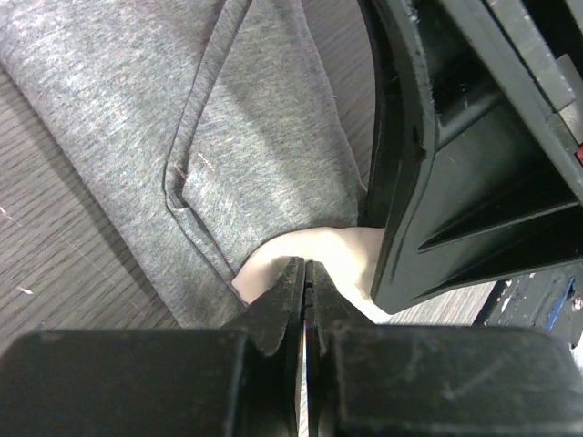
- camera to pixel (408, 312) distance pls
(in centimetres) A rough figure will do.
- Around 20 centimetres.
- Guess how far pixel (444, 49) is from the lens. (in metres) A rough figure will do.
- 0.09 metres.
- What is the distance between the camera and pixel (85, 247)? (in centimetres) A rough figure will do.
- About 12 centimetres.
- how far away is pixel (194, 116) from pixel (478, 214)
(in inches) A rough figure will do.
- That's roughly 4 inches.
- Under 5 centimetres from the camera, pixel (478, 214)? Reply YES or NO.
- NO
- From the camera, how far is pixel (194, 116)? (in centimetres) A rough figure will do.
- About 14 centimetres from the camera.
